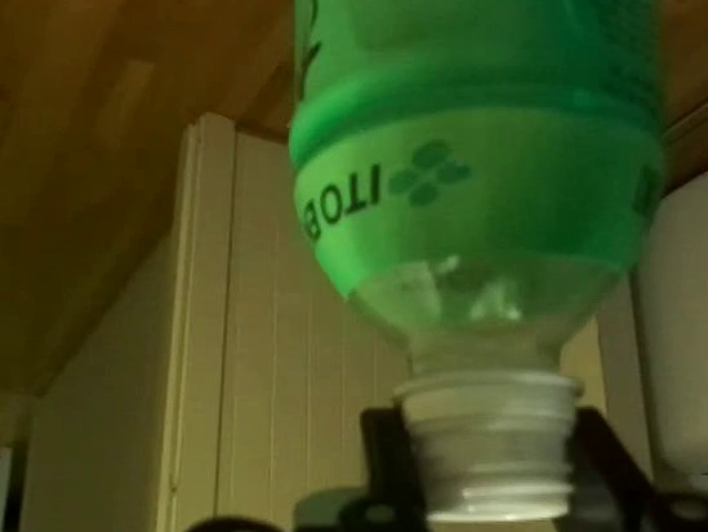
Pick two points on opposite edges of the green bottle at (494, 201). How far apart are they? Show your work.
Actual size ≈ 5.9 cm
Endpoints: (294, 201), (657, 201)
Size in pixels = 657 - 294 = 363 px
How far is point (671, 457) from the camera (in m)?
2.117
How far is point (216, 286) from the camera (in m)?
1.715
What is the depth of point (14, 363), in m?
3.058
